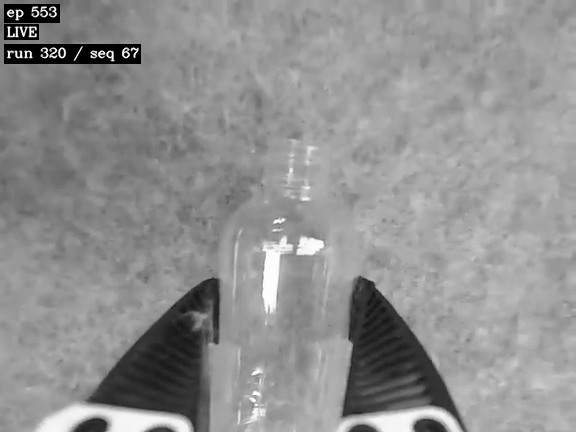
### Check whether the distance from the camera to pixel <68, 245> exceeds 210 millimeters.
No.

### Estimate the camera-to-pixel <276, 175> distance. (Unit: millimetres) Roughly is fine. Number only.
129

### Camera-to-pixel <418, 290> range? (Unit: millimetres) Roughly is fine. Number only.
144

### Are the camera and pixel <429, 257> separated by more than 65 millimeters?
Yes.

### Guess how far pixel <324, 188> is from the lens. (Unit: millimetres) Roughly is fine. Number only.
130

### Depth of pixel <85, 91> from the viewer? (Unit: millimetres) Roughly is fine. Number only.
121

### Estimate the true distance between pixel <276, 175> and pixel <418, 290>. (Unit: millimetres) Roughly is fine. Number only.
64

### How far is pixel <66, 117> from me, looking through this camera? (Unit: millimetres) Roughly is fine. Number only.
123

